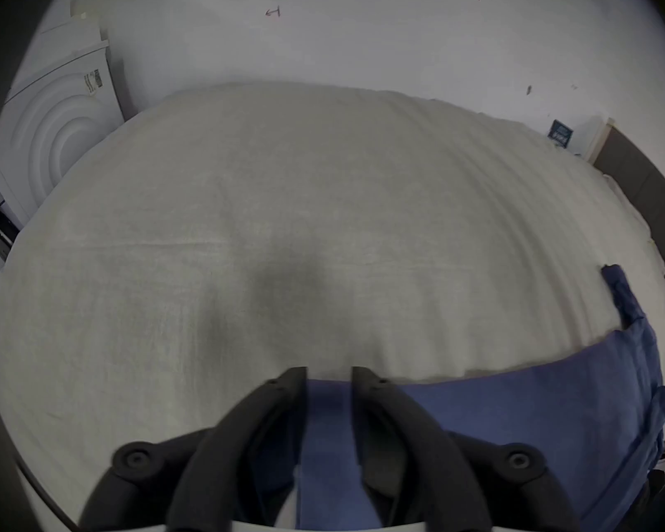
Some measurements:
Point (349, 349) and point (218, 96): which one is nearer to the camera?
Point (349, 349)
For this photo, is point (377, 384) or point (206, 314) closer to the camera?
Point (377, 384)
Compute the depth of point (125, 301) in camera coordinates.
5.6 in
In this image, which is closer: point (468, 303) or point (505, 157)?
Point (468, 303)
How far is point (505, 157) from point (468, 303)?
15.5 in
